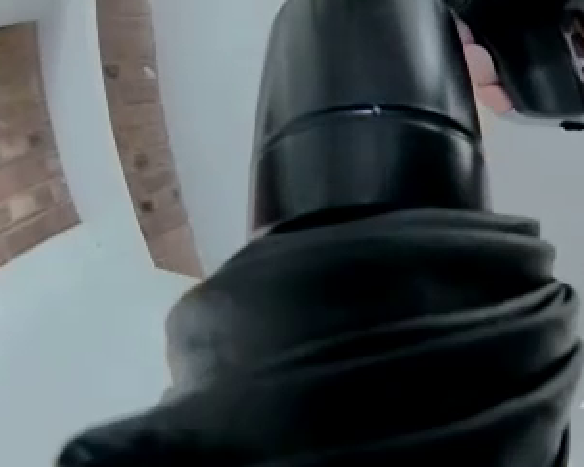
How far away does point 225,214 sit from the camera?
0.861 meters

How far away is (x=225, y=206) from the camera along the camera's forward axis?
84.9cm

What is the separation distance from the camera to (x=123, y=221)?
459mm

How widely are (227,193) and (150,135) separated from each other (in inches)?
10.25

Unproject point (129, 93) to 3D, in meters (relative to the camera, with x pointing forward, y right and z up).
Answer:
(0.720, -0.413, 0.364)

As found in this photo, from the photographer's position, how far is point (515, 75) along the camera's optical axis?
10.8 centimetres

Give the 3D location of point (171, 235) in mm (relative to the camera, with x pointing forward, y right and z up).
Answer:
(873, -354, 3)

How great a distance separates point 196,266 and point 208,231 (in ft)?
0.417

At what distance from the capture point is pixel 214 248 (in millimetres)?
937

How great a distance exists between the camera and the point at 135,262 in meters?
0.493

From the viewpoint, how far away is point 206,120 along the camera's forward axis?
0.765 meters

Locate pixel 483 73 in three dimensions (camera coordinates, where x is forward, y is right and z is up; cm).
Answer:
(11.6, 8.4, 8.1)

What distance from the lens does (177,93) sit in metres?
0.769

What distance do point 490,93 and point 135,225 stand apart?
0.482 meters

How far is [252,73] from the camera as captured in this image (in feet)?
2.184

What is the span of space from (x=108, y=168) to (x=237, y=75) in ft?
1.279

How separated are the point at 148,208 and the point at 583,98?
34.63 inches
